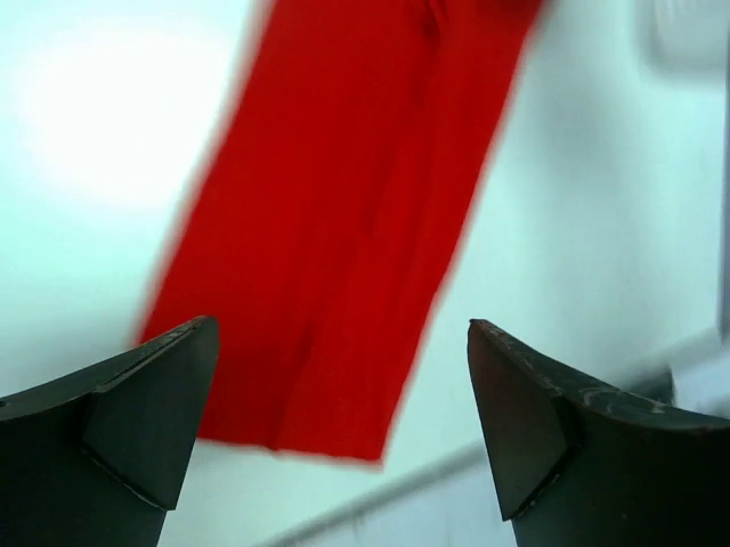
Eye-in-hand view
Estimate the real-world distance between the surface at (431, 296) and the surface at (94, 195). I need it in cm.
28.1 cm
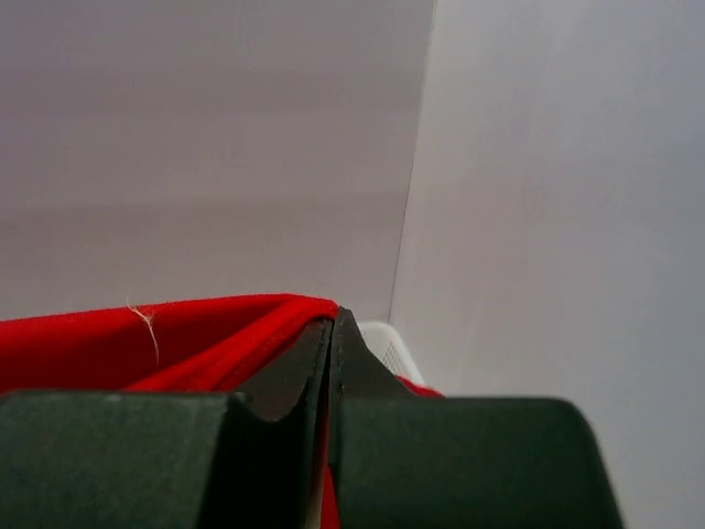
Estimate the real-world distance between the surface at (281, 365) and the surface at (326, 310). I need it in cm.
5.0 cm
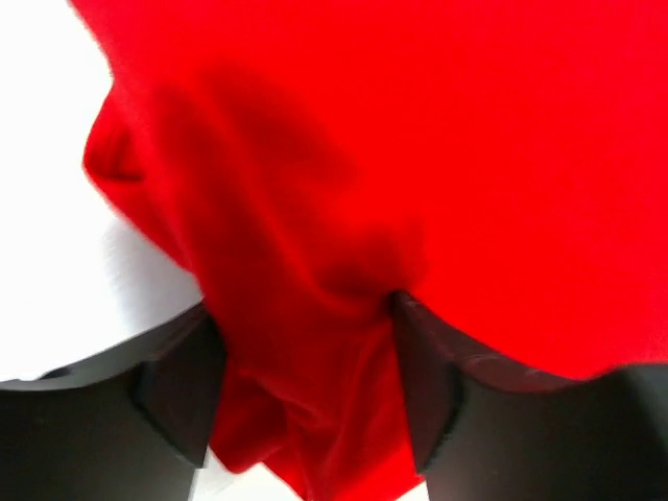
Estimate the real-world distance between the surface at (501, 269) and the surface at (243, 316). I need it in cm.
9.8 cm
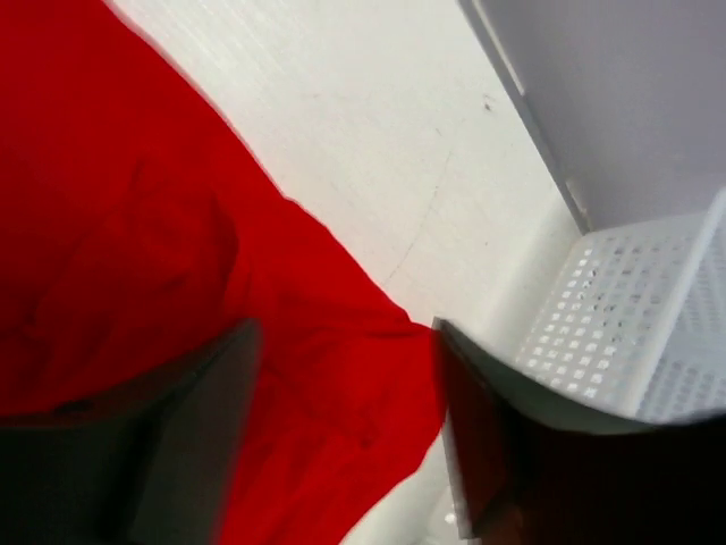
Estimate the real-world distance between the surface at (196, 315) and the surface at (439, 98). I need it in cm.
18.5 cm
